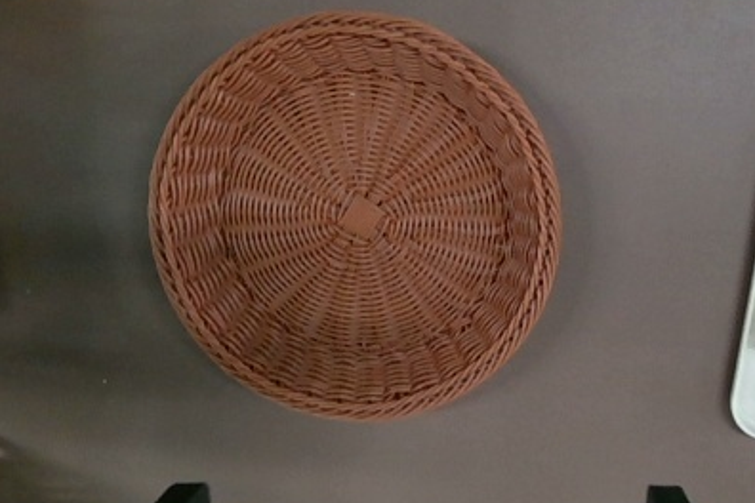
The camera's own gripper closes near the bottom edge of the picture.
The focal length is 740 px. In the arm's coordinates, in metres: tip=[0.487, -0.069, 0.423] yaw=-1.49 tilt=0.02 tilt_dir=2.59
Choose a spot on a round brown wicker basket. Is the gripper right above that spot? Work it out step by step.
Round brown wicker basket: at (355, 197)
Where the gripper would land: (477, 229)
Error right in the picture: about -0.093 m
Error up in the picture: about 0.027 m
Picture right, in the arm's axes = (cos(yaw), sin(yaw)) = (cos(-1.49), sin(-1.49)) = (0.081, -0.997)
Picture up, in the arm's axes = (-sin(yaw), cos(yaw)) = (0.997, 0.081)
Move = error right * picture right + error up * picture up = -0.093 * (0.081, -0.997) + 0.027 * (0.997, 0.081) = (0.019, 0.095) m
Goal = tip + move = (0.487, -0.069) + (0.019, 0.095) = (0.506, 0.026) m
Distance to move = sqrt(0.019^2 + 0.095^2) = 0.097 m
Lined up (within 0.02 m)? 0.097 >= 0.02, so no
